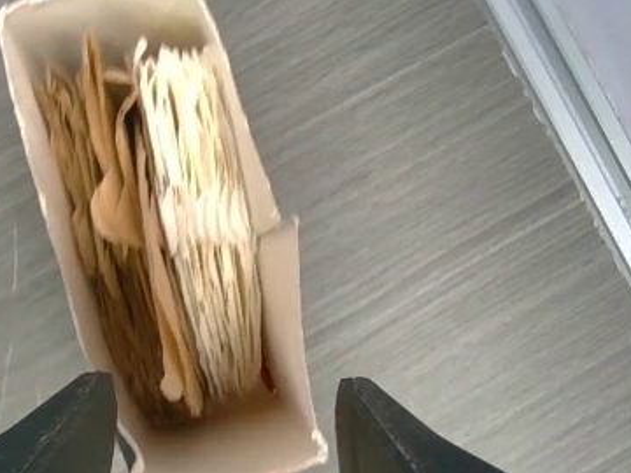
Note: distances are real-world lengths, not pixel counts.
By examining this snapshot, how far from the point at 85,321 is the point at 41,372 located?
13.6 centimetres

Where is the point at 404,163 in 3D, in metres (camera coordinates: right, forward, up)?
(0.038, 0.348, 0.032)

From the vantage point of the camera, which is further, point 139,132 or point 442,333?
point 442,333

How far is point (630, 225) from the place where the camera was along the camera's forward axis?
36.5cm

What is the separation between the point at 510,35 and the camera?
0.36 meters

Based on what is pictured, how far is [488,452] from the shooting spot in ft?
1.11

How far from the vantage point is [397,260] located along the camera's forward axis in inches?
13.48

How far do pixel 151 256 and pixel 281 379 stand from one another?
1.94 inches

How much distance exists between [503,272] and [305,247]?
90 mm

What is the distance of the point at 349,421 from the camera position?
132 mm

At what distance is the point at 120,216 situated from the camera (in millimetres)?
204

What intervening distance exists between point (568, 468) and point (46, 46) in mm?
281

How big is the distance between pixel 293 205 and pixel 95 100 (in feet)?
0.48

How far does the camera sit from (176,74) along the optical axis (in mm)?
203

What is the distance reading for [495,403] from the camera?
1.125 ft

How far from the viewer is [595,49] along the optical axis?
38.5 cm

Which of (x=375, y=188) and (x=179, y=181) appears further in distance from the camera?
(x=375, y=188)

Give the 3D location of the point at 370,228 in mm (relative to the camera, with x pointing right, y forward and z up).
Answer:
(23, 342, 3)

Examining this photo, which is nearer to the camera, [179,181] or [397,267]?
[179,181]

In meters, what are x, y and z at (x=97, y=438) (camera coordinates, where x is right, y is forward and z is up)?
(-0.037, 0.124, -0.035)

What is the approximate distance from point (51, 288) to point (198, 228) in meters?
0.14
